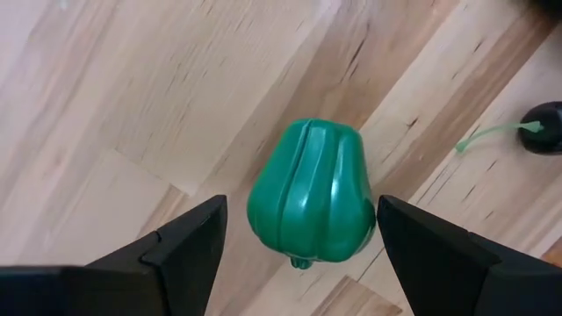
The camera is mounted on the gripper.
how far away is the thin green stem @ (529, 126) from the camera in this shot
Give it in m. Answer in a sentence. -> From where the picture was taken, the thin green stem @ (529, 126) is about 0.127 m away.
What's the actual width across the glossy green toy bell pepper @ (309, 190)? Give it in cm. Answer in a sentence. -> Edge to edge, the glossy green toy bell pepper @ (309, 190) spans 4.5 cm.
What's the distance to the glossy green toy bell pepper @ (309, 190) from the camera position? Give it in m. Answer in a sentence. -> The glossy green toy bell pepper @ (309, 190) sits 0.096 m from the camera.
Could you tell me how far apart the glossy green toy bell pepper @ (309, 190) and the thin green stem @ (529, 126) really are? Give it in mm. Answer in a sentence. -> The 3D distance between the glossy green toy bell pepper @ (309, 190) and the thin green stem @ (529, 126) comes to 110 mm.
